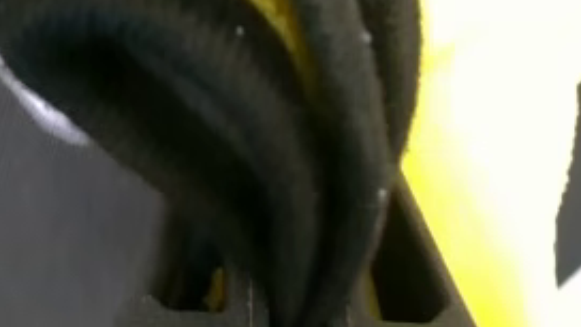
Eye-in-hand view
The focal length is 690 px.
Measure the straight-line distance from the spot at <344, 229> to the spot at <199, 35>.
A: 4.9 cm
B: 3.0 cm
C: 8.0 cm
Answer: B
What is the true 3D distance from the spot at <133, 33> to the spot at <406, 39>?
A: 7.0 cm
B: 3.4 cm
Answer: B
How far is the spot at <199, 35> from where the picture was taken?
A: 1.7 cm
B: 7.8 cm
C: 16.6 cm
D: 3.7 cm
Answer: B
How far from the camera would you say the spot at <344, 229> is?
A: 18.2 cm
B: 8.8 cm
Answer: B
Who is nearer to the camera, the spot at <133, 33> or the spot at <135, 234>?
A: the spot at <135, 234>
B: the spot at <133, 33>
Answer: B
